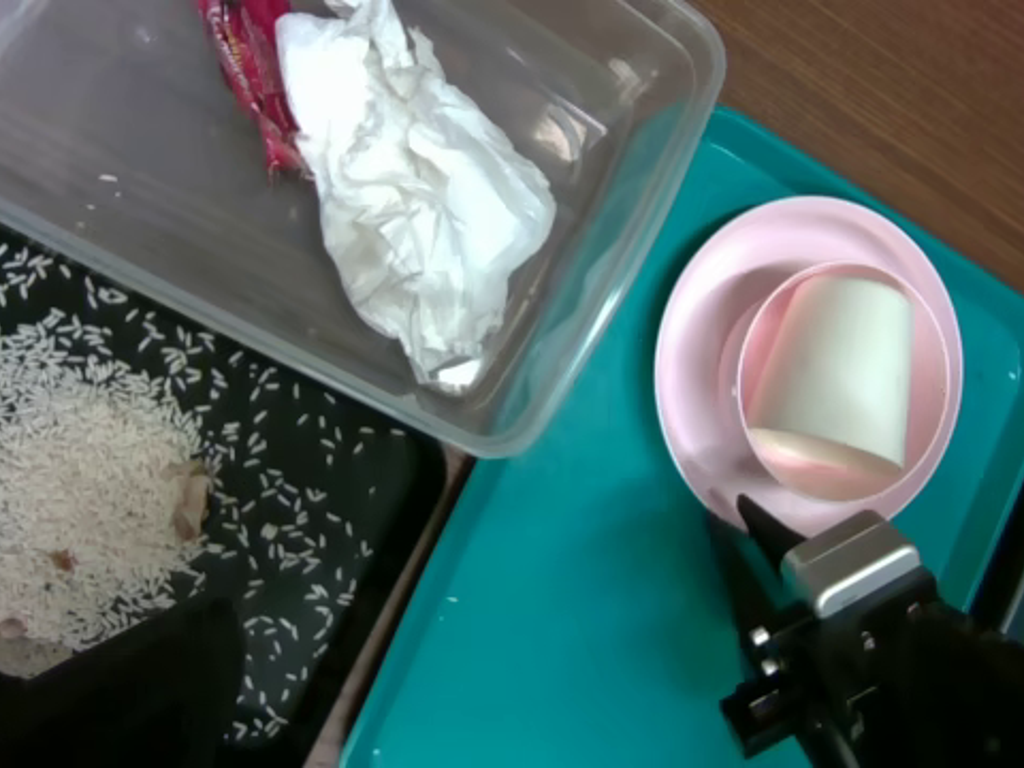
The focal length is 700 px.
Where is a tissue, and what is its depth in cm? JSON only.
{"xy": [434, 199], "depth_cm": 30.0}
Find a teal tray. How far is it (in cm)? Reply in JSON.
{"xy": [562, 662], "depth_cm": 36.2}
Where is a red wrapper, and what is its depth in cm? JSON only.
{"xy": [259, 92], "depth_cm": 27.8}
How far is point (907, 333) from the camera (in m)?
0.329
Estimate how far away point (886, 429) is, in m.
0.314
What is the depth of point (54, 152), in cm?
29.4
